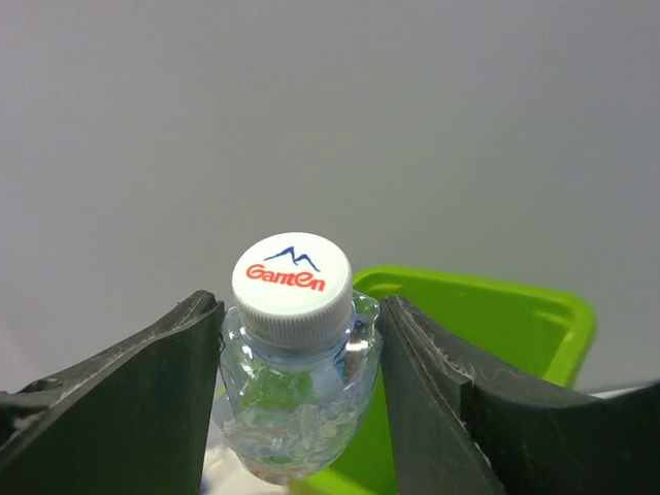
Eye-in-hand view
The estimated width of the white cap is 1.2 inches.
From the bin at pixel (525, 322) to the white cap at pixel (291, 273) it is 17.6 inches.
